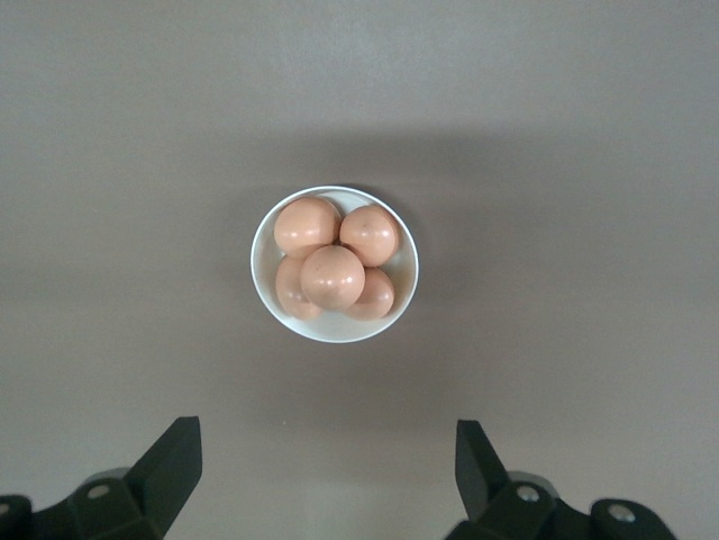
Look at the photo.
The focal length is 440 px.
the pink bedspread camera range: no pink bedspread visible
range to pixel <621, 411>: 393mm
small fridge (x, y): not in this picture
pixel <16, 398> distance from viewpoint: 431mm
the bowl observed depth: 318mm
